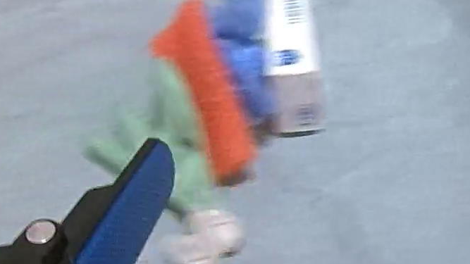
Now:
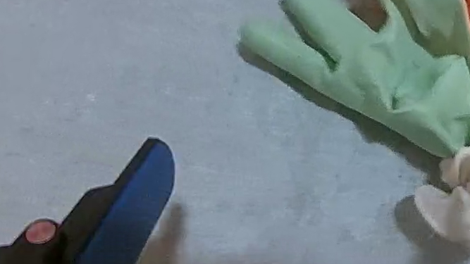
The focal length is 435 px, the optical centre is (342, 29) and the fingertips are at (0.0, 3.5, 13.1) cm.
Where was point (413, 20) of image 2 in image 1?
[178, 130]
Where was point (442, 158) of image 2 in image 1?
[187, 217]
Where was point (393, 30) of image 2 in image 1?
[167, 137]
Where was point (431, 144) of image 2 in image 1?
[184, 209]
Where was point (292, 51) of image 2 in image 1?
[112, 152]
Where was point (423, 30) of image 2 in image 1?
[181, 137]
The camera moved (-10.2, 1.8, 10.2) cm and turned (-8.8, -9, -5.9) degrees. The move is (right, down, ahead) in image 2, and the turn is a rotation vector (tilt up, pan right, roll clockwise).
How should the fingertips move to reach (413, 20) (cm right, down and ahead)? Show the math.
Same point in image 1: (178, 130)
Lens distortion: too large to triangulate
Estimated depth ≈ 18.7 cm
Right of the camera = (x - centre x) * depth / focal length = (413 - 342) * 18.7 / 435 = 3.1 cm
Down from the camera = (y - centre y) * depth / focal length = (20 - 29) * 18.7 / 435 = -0.4 cm
From the fingertips = (right, down, depth) - fingertips = (3.1, -0.4, 18.7) - (0.0, 3.5, 13.1) = (3.1, -3.9, 5.6) cm
Between the fingers? no
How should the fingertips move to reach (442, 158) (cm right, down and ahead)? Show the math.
Same point in image 1: (187, 217)
Lens distortion: too large to triangulate
Estimated depth ≈ 16.4 cm
Right of the camera ≈ 4.0 cm
Down from the camera ≈ 5.1 cm
From the fingertips = (right, down, depth) - fingertips = (4.0, 5.1, 16.4) - (0.0, 3.5, 13.1) = (4.0, 1.6, 3.3) cm
Between the fingers? no
